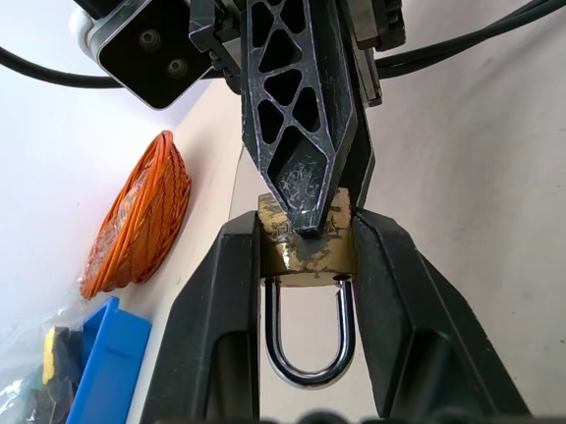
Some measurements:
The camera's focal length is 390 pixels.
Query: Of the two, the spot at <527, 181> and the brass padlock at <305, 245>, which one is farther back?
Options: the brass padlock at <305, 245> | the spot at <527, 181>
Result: the spot at <527, 181>
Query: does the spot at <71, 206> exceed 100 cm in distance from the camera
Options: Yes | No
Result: No
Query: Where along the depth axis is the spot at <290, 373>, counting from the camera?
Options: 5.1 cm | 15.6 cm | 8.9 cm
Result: 8.9 cm
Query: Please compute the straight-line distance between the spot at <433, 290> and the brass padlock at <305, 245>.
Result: 2.8 cm.
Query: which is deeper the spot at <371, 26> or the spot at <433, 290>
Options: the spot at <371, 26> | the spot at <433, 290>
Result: the spot at <371, 26>
